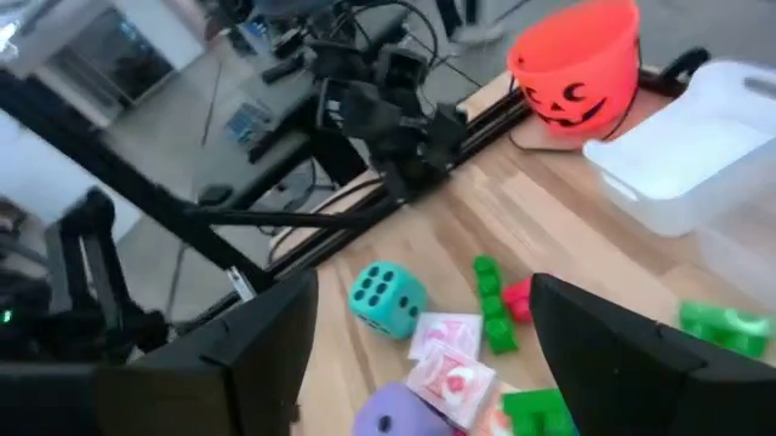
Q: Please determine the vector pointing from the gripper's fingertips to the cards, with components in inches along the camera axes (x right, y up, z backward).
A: (2.3, -5.8, -13.7)
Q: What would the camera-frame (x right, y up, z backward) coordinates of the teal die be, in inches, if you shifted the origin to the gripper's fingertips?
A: (-0.5, -3.2, -15.9)
